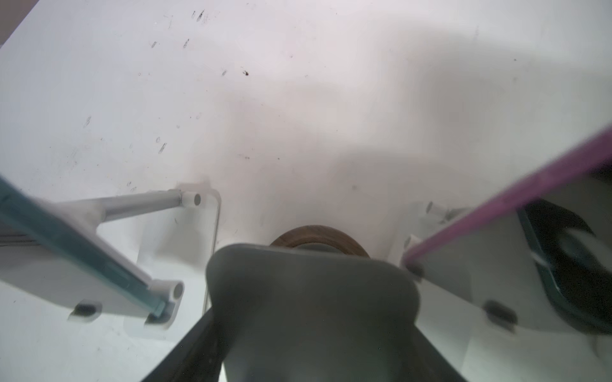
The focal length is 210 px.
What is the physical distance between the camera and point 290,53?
22.2 centimetres

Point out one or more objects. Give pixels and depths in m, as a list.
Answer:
- metal stand (185, 237): 0.184 m
- purple-edged phone (513, 195): 0.061 m
- teal-edged phone (72, 245): 0.082 m
- wooden-based stand (318, 231): 0.159 m

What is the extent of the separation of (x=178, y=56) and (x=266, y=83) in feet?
0.359

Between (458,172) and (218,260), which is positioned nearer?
(218,260)

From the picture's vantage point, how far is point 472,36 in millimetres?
205

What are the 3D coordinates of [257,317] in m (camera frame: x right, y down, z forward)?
(-0.017, 0.043, 0.075)

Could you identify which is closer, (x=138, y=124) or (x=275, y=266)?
(x=275, y=266)

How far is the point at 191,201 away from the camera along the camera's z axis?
0.171 m

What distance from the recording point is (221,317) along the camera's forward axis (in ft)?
0.254

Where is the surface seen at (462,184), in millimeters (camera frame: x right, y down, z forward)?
(128, -2, 175)

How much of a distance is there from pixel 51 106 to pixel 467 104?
43.1cm

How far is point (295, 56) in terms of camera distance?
0.220 meters

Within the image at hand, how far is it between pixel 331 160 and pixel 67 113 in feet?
0.964

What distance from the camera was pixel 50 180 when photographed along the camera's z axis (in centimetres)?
21.8

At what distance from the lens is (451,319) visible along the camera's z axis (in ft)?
0.497

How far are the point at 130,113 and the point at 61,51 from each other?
0.140 metres

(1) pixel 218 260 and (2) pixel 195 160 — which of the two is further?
(2) pixel 195 160

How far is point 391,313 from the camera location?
0.067 meters
